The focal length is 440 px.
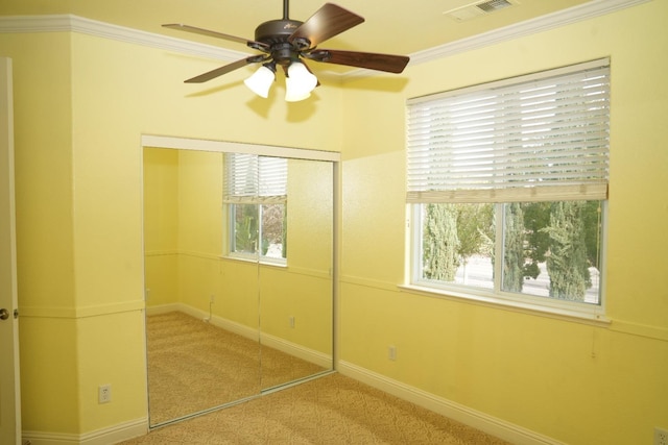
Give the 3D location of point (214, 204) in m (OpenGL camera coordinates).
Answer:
(-0.92, 0.14, -3.40)

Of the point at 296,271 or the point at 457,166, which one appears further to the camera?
the point at 296,271

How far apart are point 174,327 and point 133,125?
4.75ft

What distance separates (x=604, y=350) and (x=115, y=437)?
3049mm

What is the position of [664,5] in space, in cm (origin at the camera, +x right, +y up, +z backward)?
(168, 111, -225)

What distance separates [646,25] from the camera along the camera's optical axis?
2309mm

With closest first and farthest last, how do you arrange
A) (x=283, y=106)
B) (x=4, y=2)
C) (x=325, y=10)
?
(x=325, y=10) < (x=4, y=2) < (x=283, y=106)

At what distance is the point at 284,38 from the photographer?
1.70 meters

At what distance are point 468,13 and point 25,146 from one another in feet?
9.16

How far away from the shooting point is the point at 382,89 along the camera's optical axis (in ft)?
12.0

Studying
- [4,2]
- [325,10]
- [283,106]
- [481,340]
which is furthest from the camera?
[283,106]

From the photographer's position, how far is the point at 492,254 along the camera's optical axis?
310cm

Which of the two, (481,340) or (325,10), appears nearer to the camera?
(325,10)

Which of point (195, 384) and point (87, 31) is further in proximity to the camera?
point (195, 384)

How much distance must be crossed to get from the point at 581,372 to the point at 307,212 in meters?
2.38

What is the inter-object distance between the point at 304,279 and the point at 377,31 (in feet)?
7.09

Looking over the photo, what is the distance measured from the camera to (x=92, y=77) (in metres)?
2.76

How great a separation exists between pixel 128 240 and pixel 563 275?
2.80 metres

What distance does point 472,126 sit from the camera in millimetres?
3100

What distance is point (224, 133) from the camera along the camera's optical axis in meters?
3.29

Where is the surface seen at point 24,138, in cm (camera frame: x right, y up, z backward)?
(-190, 52, -271)

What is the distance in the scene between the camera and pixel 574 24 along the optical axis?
101 inches

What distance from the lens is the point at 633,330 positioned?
2.35 metres
